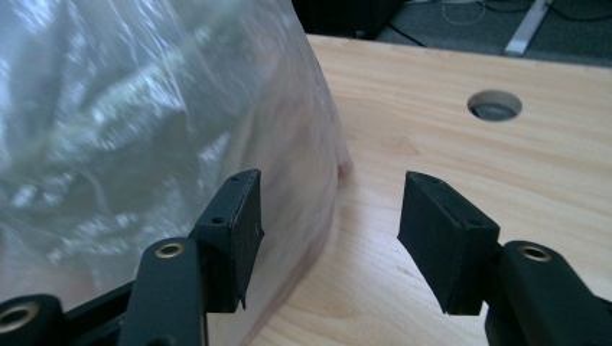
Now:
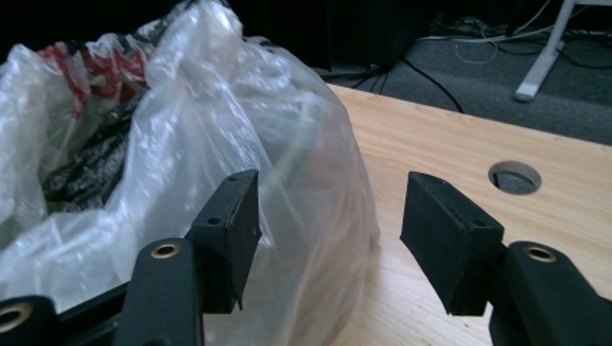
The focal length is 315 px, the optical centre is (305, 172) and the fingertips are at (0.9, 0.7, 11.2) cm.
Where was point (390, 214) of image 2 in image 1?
[366, 151]
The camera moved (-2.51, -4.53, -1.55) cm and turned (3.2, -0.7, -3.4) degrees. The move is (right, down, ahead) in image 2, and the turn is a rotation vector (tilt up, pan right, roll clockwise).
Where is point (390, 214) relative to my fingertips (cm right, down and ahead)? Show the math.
In image 1: (366, 151)
Lens distortion: small
Corrected for the turn = (366, 151) rotated by (-3.2, 0.7, 3.4) degrees = (371, 172)
Shift in y = 172 - 214 = -42 px
Pixels from centre = 172 - 172 = 0 px
Depth = (focal length * move down - pixels from centre * move ahead) / shift = (315 * (-4.53) - 0 * (-1.55)) / (-42) = (-1426.95 - 0) / (-42) = -1426.95 / (-42) = 34.0 cm
Right of the camera = (x - centre x) * depth / focal length = (390 - 305) * 34.0 / 315 = 9.2 cm
Down from the camera = (y - centre y) * depth / focal length = (214 - 172) * 34.0 / 315 = 4.5 cm
Offset = (right, down, depth) - fingertips = (9.2, 4.5, 34.0) - (0.9, 0.7, 11.2) = (8.3, 3.8, 22.8) cm
If I closed now, would that point be between the fingertips? no
